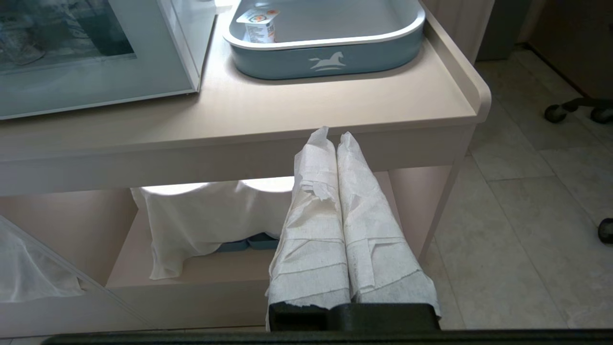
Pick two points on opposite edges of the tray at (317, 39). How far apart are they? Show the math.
Actual size: about 31.7 cm
Edges: (225, 39), (421, 39)
Size in pixels = 421 - 225 = 196 px
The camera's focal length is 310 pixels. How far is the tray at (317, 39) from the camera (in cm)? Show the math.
Depth = focal length * actual size / size in pixels = 310 * 31.7 / 196 = 50.1 cm
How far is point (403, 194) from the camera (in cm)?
81.5
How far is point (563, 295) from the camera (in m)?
1.083
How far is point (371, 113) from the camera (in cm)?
43.0
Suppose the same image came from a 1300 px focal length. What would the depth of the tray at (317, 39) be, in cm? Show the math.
Depth = focal length * actual size / size in pixels = 1300 * 31.7 / 196 = 210.3 cm
